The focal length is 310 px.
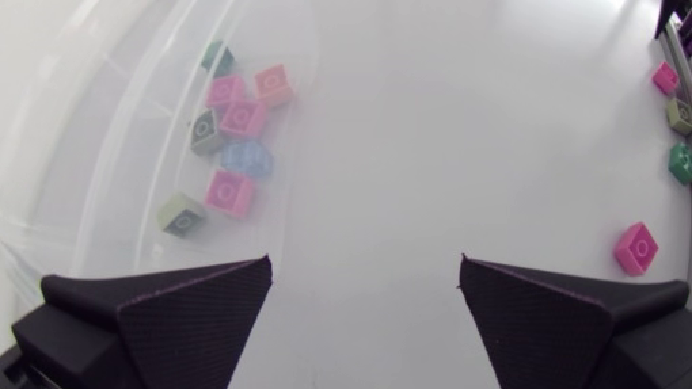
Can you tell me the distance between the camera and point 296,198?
242mm

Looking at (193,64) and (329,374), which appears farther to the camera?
(193,64)

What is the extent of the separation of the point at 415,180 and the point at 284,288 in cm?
12.8

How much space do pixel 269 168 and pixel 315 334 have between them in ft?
0.455

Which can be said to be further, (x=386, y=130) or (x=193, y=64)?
(x=193, y=64)

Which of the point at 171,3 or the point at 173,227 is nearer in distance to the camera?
the point at 173,227

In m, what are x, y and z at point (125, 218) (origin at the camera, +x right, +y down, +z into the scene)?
(-0.242, 0.028, 0.274)

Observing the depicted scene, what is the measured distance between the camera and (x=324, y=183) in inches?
9.48

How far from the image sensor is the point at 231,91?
29.4cm

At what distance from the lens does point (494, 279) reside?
0.080 m

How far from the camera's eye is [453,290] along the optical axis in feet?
0.649

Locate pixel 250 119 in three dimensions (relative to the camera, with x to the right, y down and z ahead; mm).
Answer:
(-91, -70, 276)

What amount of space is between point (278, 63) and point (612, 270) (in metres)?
0.367

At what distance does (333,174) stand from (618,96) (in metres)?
0.304

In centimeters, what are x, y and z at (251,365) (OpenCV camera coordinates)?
(-7.5, 13.3, 20.6)

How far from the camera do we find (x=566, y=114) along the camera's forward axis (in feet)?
0.721

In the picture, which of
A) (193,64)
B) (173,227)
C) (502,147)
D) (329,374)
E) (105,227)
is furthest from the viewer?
(193,64)

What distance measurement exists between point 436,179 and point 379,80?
4.19 inches

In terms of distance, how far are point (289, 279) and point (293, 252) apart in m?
0.021

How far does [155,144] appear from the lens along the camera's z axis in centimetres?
29.3

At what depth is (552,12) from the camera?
25.9cm

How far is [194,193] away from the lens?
263 millimetres

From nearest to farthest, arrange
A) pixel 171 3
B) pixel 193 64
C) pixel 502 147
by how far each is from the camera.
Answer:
pixel 502 147 → pixel 193 64 → pixel 171 3
